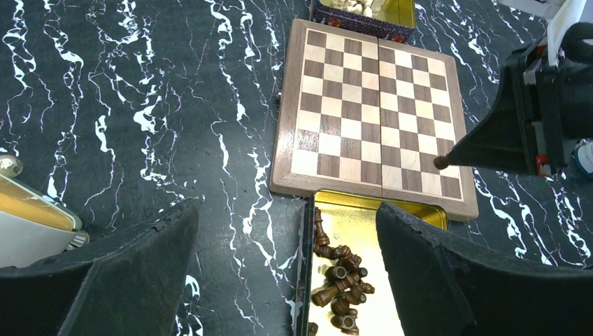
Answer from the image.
The distance separating the tray located at 349,210 from the fingertips is 10.2 inches.
Distance from the claw tips to the board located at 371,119 is estimated at 12.6 inches.
The remaining forward travel before the fingers are even with the chessman located at 345,292 is 1.1 inches.
